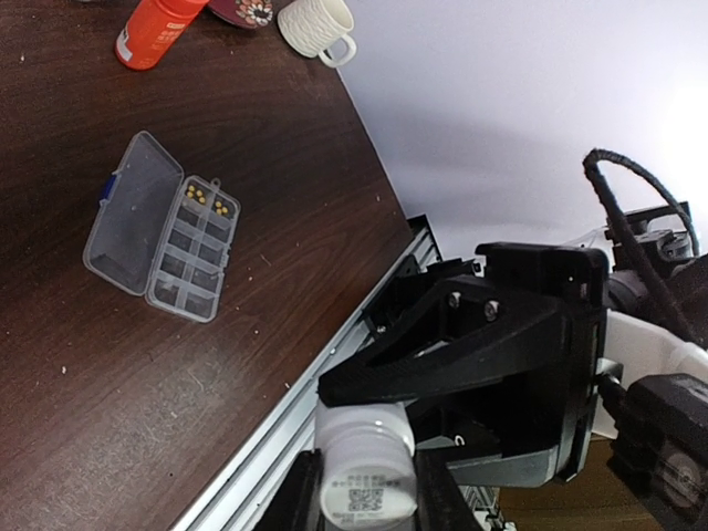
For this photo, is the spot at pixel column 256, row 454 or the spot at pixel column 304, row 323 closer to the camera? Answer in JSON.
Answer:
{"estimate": "spot at pixel column 256, row 454"}
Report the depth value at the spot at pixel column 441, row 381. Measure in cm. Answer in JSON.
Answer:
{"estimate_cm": 10.5}
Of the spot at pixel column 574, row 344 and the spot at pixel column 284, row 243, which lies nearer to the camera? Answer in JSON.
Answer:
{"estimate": "spot at pixel column 574, row 344"}
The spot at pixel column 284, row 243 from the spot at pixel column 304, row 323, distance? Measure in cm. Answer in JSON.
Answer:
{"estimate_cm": 9.5}
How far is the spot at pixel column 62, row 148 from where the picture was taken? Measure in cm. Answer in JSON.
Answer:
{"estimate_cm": 22.5}
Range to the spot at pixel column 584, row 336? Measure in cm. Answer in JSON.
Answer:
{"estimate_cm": 11.3}
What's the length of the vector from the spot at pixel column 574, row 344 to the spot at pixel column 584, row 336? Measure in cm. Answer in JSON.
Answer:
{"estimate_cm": 0.7}
